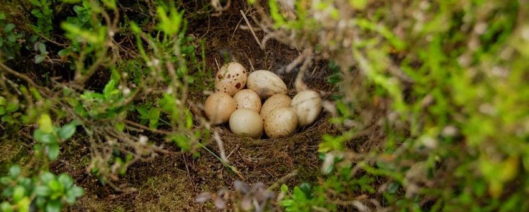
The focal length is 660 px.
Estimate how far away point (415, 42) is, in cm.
50.7
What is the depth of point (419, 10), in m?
0.50
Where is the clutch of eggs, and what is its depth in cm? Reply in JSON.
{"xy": [252, 106], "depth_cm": 77.6}
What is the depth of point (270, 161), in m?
0.72
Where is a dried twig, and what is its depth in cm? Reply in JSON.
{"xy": [251, 30], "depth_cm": 80.5}
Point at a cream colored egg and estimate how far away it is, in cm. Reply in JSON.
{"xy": [266, 83], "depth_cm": 78.8}
